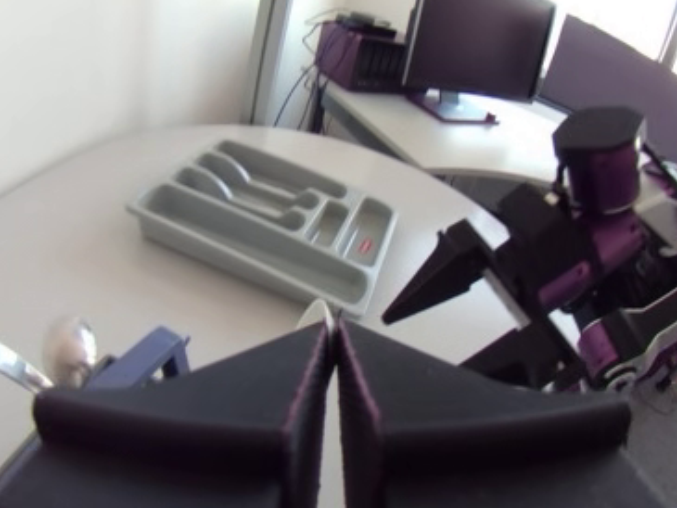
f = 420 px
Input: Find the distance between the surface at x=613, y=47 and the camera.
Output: 125.8 cm
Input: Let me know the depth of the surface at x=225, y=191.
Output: 65.1 cm
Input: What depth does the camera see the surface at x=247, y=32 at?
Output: 115.3 cm
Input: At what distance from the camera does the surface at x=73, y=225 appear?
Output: 55.2 cm
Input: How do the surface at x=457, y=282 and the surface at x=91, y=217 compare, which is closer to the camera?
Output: The surface at x=457, y=282
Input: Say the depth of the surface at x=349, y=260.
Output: 58.6 cm
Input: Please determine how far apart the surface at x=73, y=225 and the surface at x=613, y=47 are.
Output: 182.5 cm
